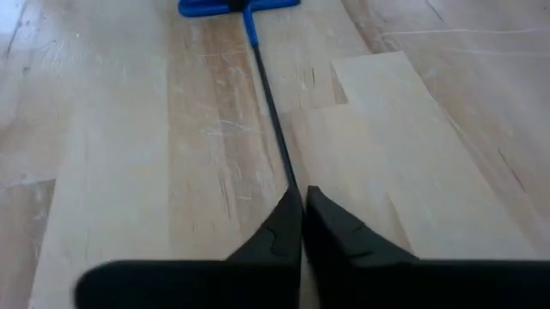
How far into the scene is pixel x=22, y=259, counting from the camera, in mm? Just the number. 108
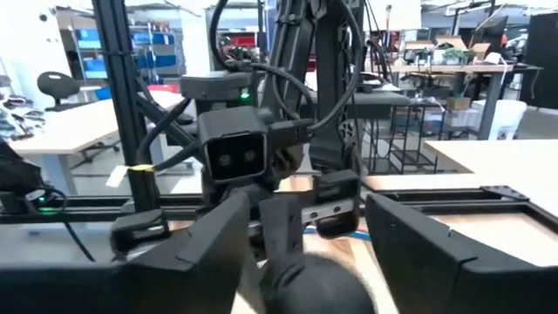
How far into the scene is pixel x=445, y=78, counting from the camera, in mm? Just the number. 2819
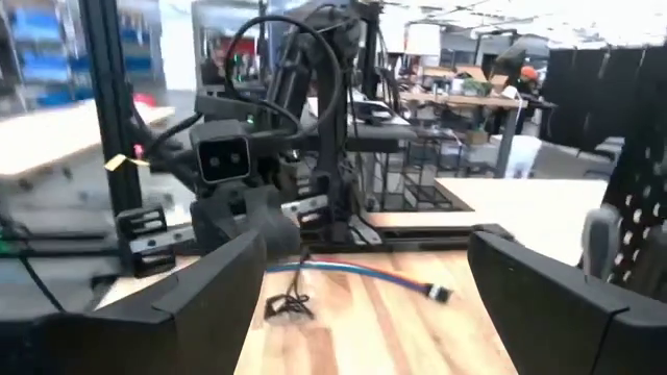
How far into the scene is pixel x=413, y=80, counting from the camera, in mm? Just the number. 2751
